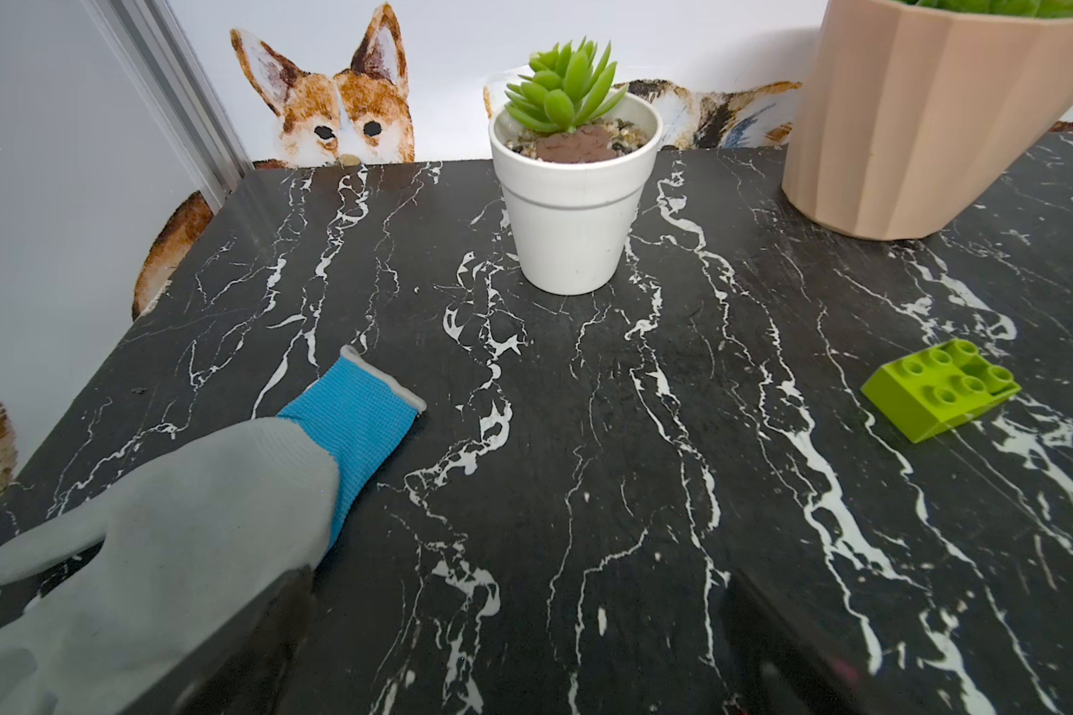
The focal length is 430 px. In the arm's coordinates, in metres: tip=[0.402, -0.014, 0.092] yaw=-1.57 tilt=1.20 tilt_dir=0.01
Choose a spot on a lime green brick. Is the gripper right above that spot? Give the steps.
Lime green brick: pixel (937, 388)
Going straight down, the gripper lands at: (528, 659)
Error right in the image: about 0.187 m
Error up in the image: about 0.090 m
Image right, in the arm's axes = (cos(yaw), sin(yaw)) = (cos(-1.57), sin(-1.57)) = (0.001, -1.000)
Image up, in the arm's axes = (-sin(yaw), cos(yaw)) = (1.000, 0.001)
Move = error right * image right + error up * image up = 0.187 * (0.001, -1.000) + 0.090 * (1.000, 0.001) = (0.090, -0.187) m
New position = tip + move = (0.402, -0.014) + (0.090, -0.187) = (0.492, -0.201) m
Distance to move = sqrt(0.090^2 + (-0.187)^2) = 0.208 m
Lined up (within 0.02 m)? 0.208 >= 0.02, so no
